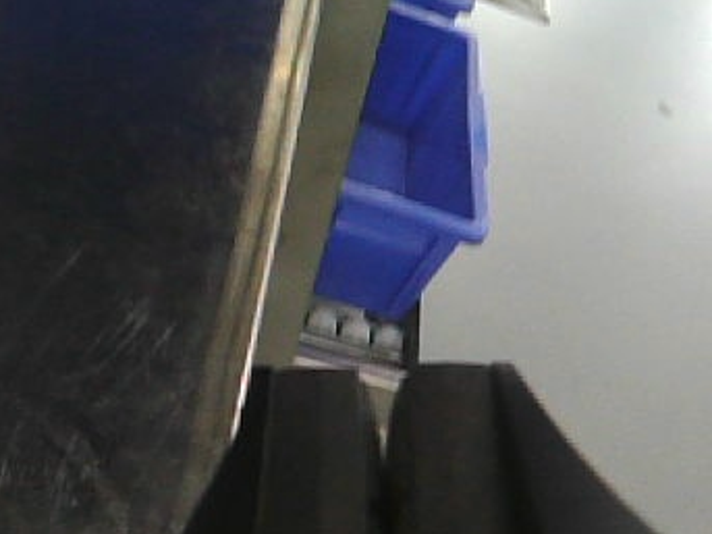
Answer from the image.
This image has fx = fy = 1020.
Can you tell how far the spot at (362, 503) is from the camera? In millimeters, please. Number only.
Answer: 92
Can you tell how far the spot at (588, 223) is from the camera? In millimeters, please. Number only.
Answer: 1591
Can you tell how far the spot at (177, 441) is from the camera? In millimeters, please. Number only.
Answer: 298
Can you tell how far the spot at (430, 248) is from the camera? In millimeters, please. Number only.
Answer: 1040
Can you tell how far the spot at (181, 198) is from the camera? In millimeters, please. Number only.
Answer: 354
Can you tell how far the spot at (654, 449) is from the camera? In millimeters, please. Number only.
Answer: 1314
